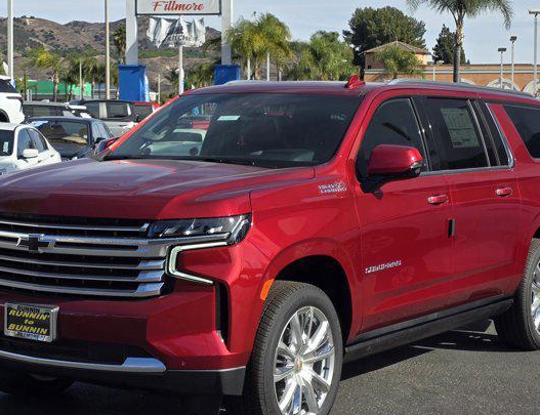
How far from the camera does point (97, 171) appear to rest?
5440 mm

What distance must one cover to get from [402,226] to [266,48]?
185 ft

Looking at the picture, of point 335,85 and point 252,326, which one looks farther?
point 335,85

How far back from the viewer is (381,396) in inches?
243

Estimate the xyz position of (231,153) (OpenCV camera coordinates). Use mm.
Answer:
(-223, -311, 5992)

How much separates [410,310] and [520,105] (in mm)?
2330

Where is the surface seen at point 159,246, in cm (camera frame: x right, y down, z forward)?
(-49, 17, 468)

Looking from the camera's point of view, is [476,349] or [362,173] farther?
[476,349]

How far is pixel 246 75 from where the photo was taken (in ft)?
222

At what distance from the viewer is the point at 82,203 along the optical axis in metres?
4.83

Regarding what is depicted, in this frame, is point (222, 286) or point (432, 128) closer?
point (222, 286)

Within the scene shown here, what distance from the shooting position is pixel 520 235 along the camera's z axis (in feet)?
23.4

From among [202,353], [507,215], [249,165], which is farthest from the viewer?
[507,215]

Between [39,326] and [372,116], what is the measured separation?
2306 mm

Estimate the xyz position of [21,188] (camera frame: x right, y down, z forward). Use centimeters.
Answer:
(-123, -10, 517)

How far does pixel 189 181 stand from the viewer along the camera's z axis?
16.8ft

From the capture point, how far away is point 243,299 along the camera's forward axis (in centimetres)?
473

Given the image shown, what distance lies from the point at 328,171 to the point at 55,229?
4.90 feet

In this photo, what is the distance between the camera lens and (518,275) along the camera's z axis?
720 centimetres

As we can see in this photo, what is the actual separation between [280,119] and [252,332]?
1.70 meters

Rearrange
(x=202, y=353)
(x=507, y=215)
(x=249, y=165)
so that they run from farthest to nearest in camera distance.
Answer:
(x=507, y=215) → (x=249, y=165) → (x=202, y=353)

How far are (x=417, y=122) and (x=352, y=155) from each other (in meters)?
0.81

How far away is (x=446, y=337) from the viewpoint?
315 inches
